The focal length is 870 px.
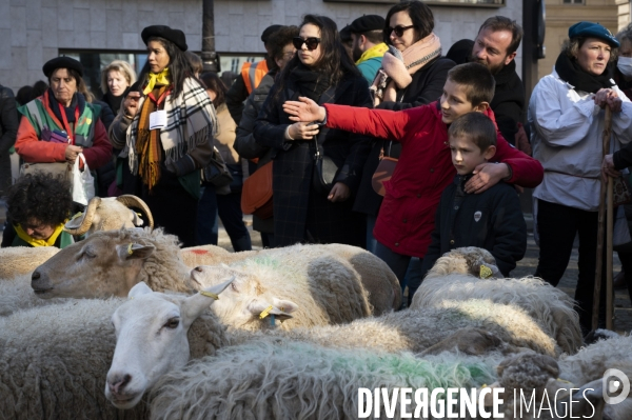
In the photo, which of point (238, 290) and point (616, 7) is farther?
point (616, 7)

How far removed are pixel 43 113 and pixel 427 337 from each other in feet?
16.0

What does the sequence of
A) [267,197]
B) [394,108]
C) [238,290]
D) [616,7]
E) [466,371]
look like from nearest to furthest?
[466,371]
[238,290]
[394,108]
[267,197]
[616,7]

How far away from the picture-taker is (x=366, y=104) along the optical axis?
20.1ft

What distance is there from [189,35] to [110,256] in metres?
15.9

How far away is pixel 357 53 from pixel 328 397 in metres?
5.36

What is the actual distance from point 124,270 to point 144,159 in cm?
218

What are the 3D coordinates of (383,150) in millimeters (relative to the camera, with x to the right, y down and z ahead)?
(467, -413, 5969)

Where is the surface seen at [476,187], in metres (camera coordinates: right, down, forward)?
(0.90, -0.12, 4.88)

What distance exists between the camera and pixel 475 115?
500 cm

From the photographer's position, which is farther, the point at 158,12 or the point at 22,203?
the point at 158,12

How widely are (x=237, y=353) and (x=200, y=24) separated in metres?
17.6

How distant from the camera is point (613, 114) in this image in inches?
232

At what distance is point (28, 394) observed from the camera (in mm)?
3199

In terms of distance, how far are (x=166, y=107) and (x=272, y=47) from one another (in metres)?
1.52

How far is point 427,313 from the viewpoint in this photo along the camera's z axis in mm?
3957

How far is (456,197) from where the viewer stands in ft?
16.4

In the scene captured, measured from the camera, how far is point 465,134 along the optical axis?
16.2 feet

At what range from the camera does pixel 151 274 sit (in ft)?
14.9

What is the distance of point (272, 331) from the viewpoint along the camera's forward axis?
12.3ft

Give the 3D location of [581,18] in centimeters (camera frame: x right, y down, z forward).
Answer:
(1021, -736, 3331)

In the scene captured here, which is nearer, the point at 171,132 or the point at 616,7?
the point at 171,132

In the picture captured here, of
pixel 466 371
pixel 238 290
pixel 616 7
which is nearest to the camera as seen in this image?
pixel 466 371
